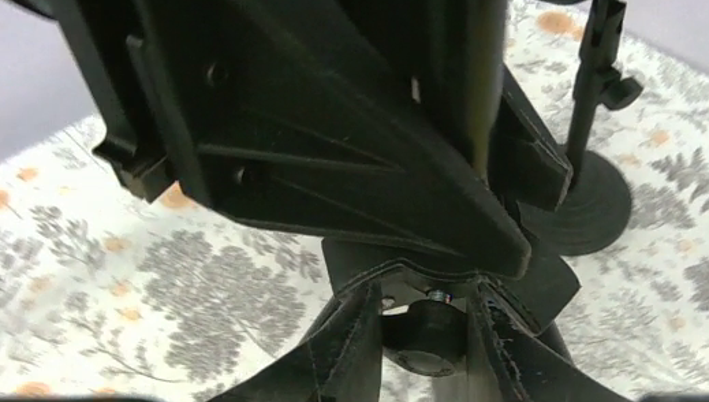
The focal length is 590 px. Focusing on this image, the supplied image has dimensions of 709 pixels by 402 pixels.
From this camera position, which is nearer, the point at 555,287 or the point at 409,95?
the point at 409,95

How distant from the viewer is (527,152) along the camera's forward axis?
0.458 feet

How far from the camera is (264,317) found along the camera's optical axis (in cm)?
46.1

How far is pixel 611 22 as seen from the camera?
342mm

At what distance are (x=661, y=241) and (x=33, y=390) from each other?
19.34 inches

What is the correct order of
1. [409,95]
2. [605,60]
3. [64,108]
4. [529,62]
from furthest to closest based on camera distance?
[64,108] > [529,62] > [605,60] > [409,95]

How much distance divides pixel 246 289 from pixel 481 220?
1.232 feet

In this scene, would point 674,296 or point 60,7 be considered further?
point 674,296

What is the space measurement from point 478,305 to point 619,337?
341 millimetres

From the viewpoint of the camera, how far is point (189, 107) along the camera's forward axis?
0.129 metres

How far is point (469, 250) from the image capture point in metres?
0.136

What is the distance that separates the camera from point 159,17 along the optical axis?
0.373 ft

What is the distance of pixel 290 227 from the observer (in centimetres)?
14.8

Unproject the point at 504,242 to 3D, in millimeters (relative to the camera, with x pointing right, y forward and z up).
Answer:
(34, 129, -9)

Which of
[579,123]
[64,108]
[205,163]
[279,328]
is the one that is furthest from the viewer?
[64,108]

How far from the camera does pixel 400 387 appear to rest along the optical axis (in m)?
0.410

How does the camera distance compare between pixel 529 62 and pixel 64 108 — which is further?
pixel 64 108

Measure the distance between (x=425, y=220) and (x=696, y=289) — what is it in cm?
38.2

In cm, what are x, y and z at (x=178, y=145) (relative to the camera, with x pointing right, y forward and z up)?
(-3.9, 13.8, 1.2)

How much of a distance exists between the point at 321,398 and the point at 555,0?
204 millimetres

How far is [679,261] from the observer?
43.9 centimetres

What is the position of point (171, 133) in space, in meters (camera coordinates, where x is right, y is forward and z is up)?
(-0.040, 0.136, 0.015)

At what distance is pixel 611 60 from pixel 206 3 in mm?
314
